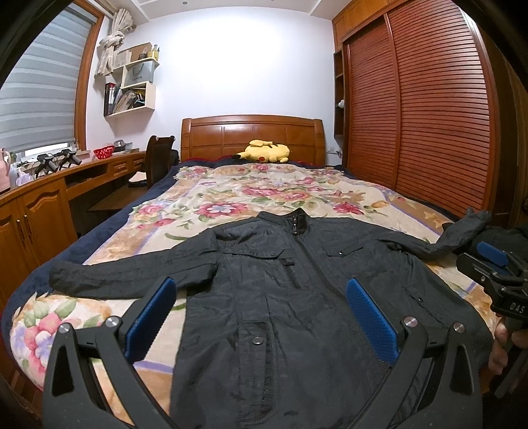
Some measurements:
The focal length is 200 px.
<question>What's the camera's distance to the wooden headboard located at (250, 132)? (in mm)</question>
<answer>The camera is 1886 mm from the wooden headboard located at (250, 132).</answer>
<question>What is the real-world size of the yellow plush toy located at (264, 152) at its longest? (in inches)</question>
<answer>I'd put the yellow plush toy located at (264, 152) at 15.9 in.</answer>
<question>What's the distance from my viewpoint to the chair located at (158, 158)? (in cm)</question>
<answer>Maybe 129.7 cm.</answer>
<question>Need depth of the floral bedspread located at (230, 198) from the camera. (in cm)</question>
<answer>Around 95.7 cm.</answer>
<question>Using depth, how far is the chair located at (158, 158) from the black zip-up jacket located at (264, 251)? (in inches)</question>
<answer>I get 48.2 in.</answer>
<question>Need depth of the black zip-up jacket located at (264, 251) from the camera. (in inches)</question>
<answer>Roughly 19.6 in from the viewpoint.</answer>
